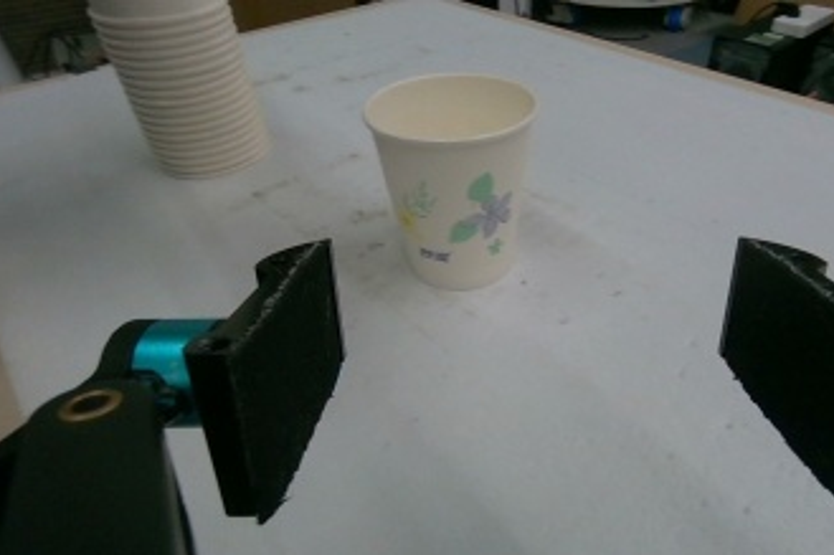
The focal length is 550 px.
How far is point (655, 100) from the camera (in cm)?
43.2
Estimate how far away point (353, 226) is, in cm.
30.7
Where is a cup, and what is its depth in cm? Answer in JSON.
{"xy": [449, 120], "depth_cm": 26.4}
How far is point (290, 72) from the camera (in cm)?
49.7
